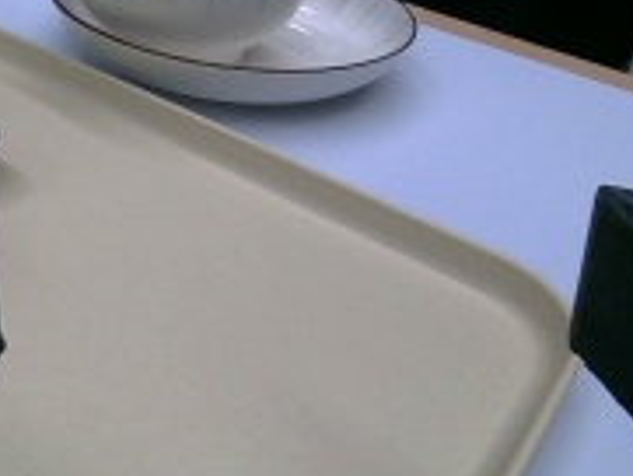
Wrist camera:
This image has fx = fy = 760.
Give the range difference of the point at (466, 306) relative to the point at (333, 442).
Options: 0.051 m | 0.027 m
0.051 m

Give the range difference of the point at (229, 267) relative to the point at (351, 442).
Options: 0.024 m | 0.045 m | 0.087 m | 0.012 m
0.045 m

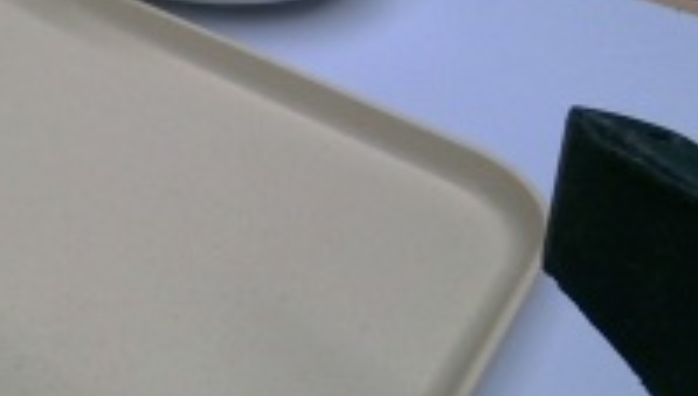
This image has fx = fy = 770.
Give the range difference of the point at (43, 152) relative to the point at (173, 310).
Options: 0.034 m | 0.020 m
0.034 m

